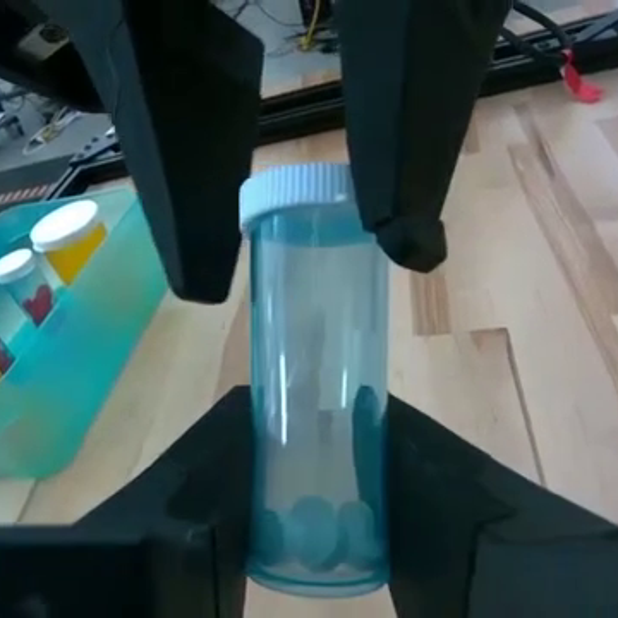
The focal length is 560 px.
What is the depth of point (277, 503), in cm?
7.9
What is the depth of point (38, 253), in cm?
34.3
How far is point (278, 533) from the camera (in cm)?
7.8
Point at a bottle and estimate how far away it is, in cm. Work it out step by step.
Pixel: (318, 275)
Edge pixels: (251, 381), (385, 379)
Size in the image = √((385 − 251)² + (381 − 379)²) = 134 px
Real size ≈ 2.0 cm
Distance = focal length × real size ÷ size in the image = 560 × 2.0 ÷ 134 = 8.4 cm
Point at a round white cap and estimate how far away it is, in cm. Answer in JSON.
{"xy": [304, 186], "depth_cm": 8.0}
